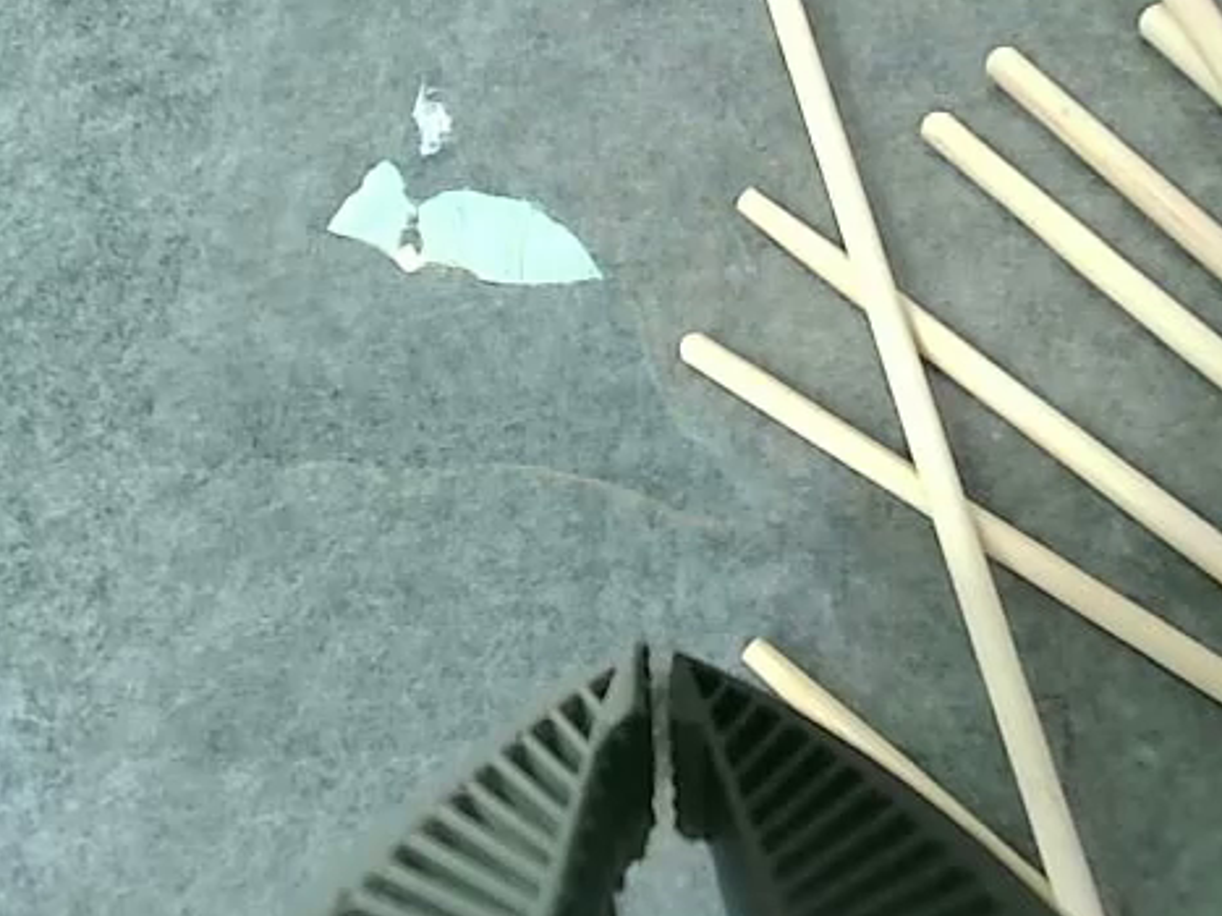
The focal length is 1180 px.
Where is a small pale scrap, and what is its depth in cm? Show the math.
Pixel: (498, 239)
Endpoints: (459, 269), (480, 193)
Span in pixels = sqrt((480 - 459)**2 + (269 - 193)**2) = 79 px
Physical span ~ 1.3 cm
Depth = focal length * physical span / span in pixels = 1180 * 1.3 / 79 = 19.4 cm
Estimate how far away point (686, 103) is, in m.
0.193
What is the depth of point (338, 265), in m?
0.200
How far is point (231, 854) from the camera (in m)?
0.182
